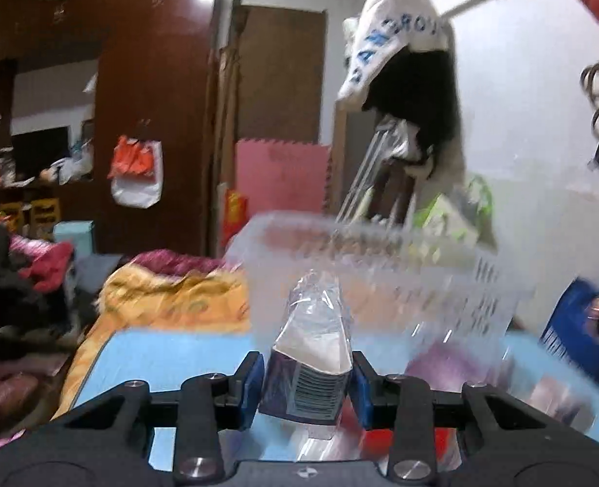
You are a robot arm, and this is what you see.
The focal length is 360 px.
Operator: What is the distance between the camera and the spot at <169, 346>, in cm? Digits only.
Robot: 35.5
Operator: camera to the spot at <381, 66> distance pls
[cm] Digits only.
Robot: 113.2
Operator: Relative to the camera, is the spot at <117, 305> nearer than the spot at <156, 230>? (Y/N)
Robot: Y
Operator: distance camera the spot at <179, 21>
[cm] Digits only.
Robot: 199.3
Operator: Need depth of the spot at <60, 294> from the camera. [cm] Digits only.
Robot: 81.5
